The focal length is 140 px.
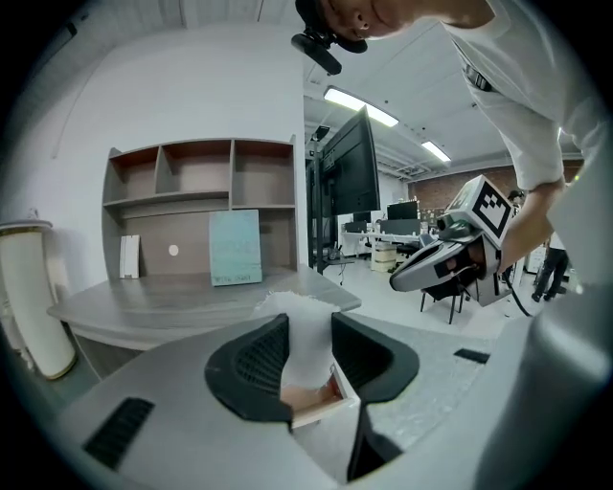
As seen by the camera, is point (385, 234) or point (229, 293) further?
point (385, 234)

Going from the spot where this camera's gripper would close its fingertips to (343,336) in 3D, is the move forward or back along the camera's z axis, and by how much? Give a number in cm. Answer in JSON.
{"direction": "back", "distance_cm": 2.9}

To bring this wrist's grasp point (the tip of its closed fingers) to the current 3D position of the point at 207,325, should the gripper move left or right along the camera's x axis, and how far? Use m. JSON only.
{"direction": "left", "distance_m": 0.213}

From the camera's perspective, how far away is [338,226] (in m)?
4.013

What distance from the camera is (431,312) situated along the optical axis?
3.973 feet

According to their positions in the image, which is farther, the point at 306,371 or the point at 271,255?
the point at 271,255

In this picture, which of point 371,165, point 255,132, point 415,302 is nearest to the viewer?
point 255,132

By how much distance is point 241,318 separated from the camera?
0.274m

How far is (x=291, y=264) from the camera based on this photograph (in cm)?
69.7

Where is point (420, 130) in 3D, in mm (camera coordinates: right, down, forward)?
(2362, -2390, 2101)

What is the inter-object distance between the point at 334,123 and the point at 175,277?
320.2 centimetres

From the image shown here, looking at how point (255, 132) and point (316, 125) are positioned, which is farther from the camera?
point (316, 125)

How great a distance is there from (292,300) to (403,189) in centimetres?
626.0

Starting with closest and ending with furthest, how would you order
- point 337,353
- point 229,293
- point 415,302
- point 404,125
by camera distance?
1. point 337,353
2. point 229,293
3. point 415,302
4. point 404,125

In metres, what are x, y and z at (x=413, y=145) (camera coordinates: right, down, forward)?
(2.572, -2.415, 2.682)

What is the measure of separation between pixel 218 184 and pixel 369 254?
439.6 cm

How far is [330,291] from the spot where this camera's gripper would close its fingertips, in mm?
319

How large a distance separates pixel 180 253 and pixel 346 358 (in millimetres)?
766

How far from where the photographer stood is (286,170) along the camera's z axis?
2.240ft

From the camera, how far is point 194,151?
0.477 metres

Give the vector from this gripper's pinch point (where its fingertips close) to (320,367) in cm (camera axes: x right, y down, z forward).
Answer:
(0.2, 4.9, -1.3)

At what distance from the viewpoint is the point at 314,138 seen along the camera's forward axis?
119.3 centimetres

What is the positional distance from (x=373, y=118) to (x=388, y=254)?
2.654 metres

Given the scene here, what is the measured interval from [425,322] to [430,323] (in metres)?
0.049

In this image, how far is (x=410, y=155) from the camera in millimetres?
3136

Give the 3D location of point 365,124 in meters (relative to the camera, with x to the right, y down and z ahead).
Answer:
(0.357, -0.750, 0.722)

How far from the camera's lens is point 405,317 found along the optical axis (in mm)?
1245
